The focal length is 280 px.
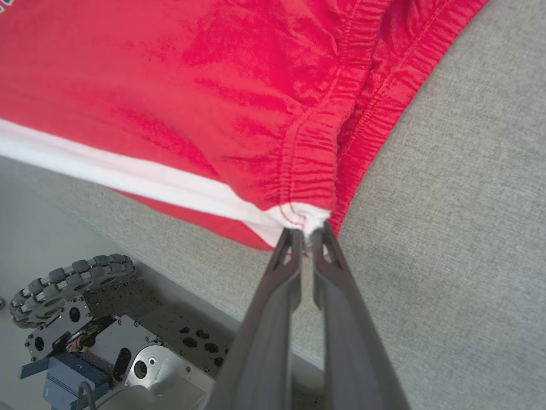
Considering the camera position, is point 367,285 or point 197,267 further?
point 197,267

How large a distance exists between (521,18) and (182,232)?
22.5 cm

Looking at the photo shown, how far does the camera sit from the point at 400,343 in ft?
0.481

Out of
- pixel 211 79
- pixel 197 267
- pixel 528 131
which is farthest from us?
pixel 197 267

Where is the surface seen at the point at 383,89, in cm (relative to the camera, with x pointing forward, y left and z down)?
(13.7, -5.6, -5.9)

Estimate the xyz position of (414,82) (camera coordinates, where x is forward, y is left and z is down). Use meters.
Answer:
(0.134, -0.071, -0.062)

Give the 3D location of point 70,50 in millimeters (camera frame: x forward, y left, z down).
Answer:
(188, 133, -101)

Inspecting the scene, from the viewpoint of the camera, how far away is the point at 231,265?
0.592 feet

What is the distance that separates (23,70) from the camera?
0.197 meters

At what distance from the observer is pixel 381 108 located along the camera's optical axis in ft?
0.452

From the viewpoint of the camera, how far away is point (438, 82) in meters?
0.133

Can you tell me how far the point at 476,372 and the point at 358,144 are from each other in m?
0.133

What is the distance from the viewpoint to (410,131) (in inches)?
5.40

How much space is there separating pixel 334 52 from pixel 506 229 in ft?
0.403

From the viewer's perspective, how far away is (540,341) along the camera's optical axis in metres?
0.121

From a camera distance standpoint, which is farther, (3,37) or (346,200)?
(3,37)

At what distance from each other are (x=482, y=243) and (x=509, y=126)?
5.8 cm

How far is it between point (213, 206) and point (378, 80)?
4.30 inches

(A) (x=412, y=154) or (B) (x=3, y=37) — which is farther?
(B) (x=3, y=37)

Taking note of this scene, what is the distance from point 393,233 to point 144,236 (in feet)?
0.546

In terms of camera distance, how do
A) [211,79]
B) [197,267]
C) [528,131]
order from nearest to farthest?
[528,131], [211,79], [197,267]

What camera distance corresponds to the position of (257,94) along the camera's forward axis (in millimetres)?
151

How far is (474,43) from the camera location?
0.129 metres
